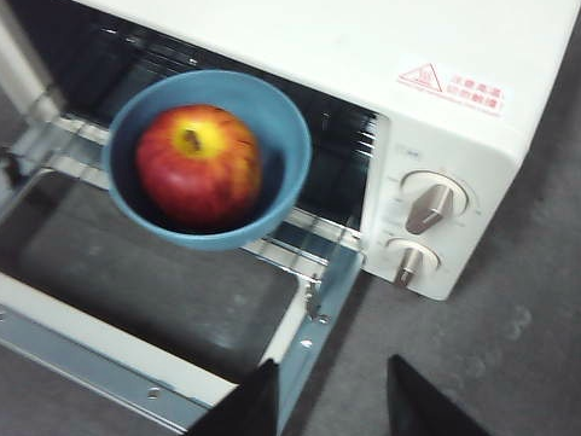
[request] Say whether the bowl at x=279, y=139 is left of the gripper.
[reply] Yep.
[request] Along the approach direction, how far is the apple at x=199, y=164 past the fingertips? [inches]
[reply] ~7.8in.
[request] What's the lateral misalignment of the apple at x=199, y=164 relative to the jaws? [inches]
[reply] 2.9in to the left.
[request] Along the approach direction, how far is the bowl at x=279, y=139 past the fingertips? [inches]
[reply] ~10.0in.
